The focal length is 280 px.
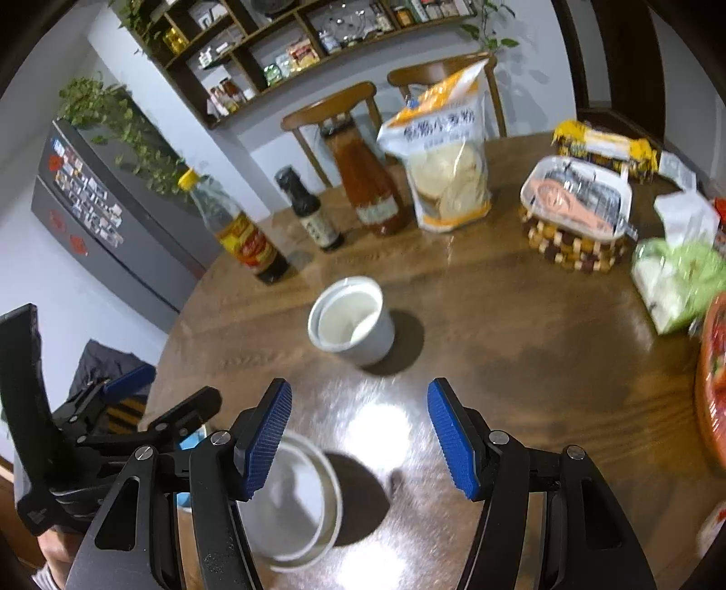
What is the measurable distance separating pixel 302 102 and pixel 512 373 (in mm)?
1385

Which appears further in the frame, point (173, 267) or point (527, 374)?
point (173, 267)

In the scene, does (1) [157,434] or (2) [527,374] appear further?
(2) [527,374]

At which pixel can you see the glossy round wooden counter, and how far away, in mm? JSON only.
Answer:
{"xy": [522, 345], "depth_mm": 247}

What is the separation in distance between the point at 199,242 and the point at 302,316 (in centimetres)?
117.9

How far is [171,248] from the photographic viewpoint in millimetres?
1088

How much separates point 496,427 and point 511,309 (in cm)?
12.7

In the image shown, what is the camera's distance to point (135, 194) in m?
0.881

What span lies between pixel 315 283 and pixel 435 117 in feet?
0.983

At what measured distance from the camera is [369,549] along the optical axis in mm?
194

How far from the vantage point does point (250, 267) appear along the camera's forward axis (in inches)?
17.74

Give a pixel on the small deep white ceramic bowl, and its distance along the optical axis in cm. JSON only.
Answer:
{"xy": [352, 327], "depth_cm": 34.2}

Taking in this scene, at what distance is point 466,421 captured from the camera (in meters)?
0.086

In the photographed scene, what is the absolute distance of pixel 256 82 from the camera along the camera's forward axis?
34.09 inches

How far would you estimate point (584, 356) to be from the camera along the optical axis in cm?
20.8

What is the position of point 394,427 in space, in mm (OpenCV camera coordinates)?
(34, 116, 260)

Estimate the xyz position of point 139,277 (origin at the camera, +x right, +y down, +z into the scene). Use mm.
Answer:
(-1243, -188, 1203)

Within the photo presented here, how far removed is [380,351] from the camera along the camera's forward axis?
0.293m

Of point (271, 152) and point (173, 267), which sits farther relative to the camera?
point (271, 152)
